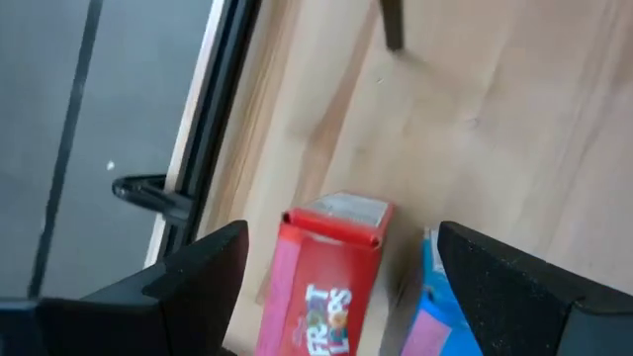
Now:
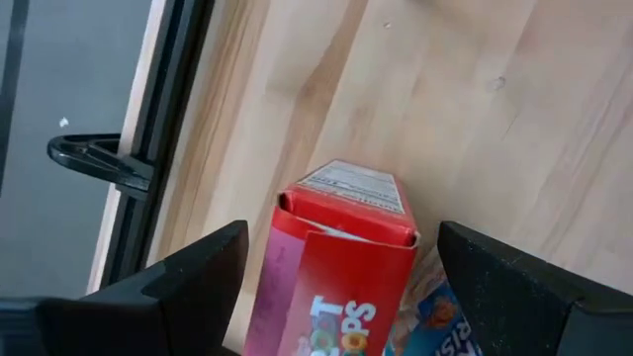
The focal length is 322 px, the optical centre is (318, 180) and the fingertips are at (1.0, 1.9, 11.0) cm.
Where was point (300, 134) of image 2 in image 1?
[311, 171]
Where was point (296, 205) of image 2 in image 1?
[295, 220]
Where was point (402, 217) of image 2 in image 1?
[372, 228]
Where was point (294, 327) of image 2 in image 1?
[294, 309]
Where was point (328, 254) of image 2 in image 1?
[316, 254]
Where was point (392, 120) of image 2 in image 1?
[388, 156]
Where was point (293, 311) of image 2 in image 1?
[293, 297]
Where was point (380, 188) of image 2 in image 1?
[368, 210]
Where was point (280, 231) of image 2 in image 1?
[283, 239]
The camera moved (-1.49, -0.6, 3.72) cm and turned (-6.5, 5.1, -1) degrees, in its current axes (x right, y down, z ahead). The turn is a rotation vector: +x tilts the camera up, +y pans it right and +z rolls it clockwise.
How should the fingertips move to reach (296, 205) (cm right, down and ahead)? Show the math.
In image 1: (295, 220)
Lens distortion: small
With the camera's turn undone = (295, 220) rotated by (6.5, -5.1, 1) degrees = (266, 183)
Shift in x = 266 - 296 = -30 px
Pixels from centre = 266 - 318 = -52 px
Depth = (focal length * move right - pixels from centre * move ahead) / shift = (322 * (-1.49) - (-52) * 3.72) / (-30) = (-479.78 - (-193.44)) / (-30) = -286.34 / (-30) = 9.5 cm
Right of the camera = (x - centre x) * depth / focal length = (296 - 318) * 9.5 / 322 = -0.6 cm
Down from the camera = (y - centre y) * depth / focal length = (205 - 180) * 9.5 / 322 = 0.7 cm
From the fingertips = (right, down, depth) - fingertips = (-0.6, 0.7, 9.5) - (1.0, 1.9, 11.0) = (-1.6, -1.2, -1.5) cm
Would closing now pinch that exact spot? maybe
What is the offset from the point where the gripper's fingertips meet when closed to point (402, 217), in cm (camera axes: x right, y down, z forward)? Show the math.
In image 1: (372, 228)
Lens distortion: small
With the camera's turn undone = (372, 228) rotated by (6.5, -5.1, 1) degrees = (342, 191)
Shift in x = 342 - 402 = -60 px
Pixels from centre = 342 - 318 = 24 px
Depth = (focal length * move right - pixels from centre * move ahead) / shift = (322 * (-1.49) - 24 * 3.72) / (-60) = (-479.78 - 89.28) / (-60) = -569.06 / (-60) = 9.5 cm
Right of the camera = (x - centre x) * depth / focal length = (402 - 318) * 9.5 / 322 = 2.5 cm
Down from the camera = (y - centre y) * depth / focal length = (217 - 180) * 9.5 / 322 = 1.1 cm
From the fingertips = (right, down, depth) - fingertips = (2.5, 1.1, 9.5) - (1.0, 1.9, 11.0) = (1.5, -0.8, -1.5) cm
Would closing now pinch that exact spot? maybe
